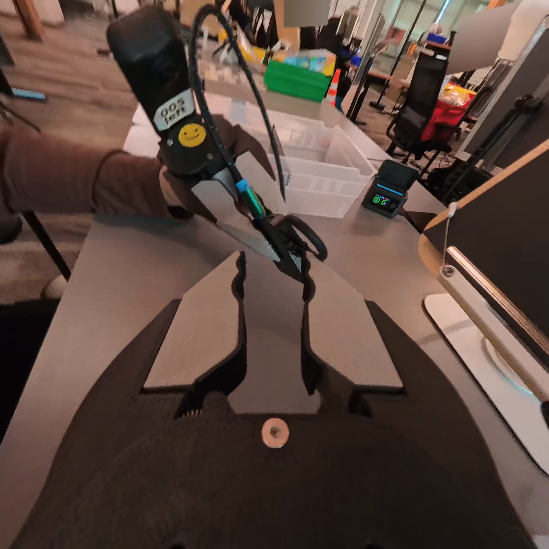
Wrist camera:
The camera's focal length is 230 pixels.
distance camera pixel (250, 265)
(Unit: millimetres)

Somewhere near 324 millimetres.

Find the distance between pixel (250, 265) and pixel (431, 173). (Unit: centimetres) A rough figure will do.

I'd say 284 centimetres.

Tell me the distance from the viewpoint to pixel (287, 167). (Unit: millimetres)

It's about 352 millimetres away.

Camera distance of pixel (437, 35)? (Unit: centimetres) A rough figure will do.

That's 410 centimetres.

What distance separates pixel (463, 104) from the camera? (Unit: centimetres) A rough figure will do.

About 211 centimetres from the camera.

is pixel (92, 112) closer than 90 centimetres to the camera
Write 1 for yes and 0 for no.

0

